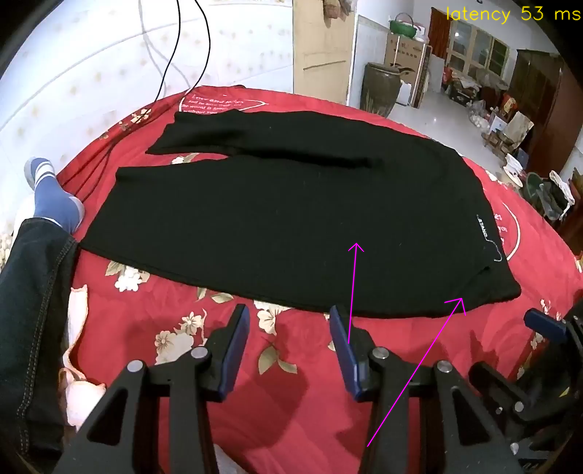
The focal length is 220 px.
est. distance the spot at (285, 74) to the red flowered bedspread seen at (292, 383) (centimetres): 101.1
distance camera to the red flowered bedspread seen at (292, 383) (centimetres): 15.7
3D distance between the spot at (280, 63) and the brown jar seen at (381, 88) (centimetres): 124.1
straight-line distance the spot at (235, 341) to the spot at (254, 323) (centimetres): 9.8
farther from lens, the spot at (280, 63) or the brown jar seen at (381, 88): brown jar seen at (381, 88)
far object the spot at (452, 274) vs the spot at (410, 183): spot at (410, 183)
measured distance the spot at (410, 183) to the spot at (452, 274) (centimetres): 13.8
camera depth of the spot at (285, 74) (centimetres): 72.4
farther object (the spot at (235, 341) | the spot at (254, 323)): spot at (254, 323)
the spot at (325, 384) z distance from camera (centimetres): 15.6
